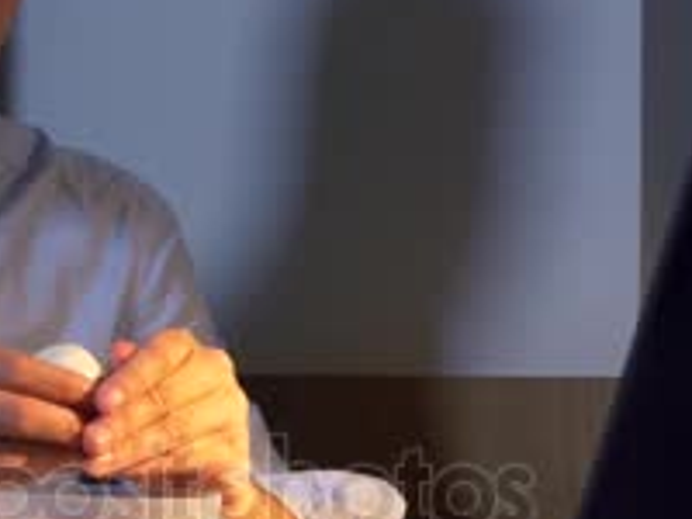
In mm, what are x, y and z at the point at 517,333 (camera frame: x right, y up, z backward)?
(139, -61, -1692)

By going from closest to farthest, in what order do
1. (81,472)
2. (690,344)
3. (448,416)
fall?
(690,344) < (81,472) < (448,416)

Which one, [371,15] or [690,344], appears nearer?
[690,344]

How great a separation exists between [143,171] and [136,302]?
0.88 feet

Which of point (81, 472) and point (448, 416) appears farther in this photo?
point (448, 416)

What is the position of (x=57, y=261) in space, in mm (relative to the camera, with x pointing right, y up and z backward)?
(-239, -1, -1690)

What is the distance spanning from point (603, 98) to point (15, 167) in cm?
49

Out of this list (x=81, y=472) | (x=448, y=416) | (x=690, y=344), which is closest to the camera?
(x=690, y=344)

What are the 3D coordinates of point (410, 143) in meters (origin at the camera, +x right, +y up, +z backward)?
(0.05, 0.10, -1.76)

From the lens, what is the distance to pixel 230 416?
1.21 meters

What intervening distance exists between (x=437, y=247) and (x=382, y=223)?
0.07 metres

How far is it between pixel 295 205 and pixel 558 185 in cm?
27

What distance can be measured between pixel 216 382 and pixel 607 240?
1.69ft

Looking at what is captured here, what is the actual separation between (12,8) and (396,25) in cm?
35

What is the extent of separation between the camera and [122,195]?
1.74 meters

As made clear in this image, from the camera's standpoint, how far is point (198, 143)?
191 centimetres

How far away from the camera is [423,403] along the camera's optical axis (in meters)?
1.74

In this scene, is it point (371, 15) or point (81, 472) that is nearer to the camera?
point (81, 472)

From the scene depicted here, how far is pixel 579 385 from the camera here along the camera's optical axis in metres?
1.66

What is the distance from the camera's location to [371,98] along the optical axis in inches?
70.3

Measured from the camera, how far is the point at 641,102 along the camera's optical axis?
5.31 feet

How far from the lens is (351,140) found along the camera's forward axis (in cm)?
179

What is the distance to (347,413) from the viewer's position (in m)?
1.79
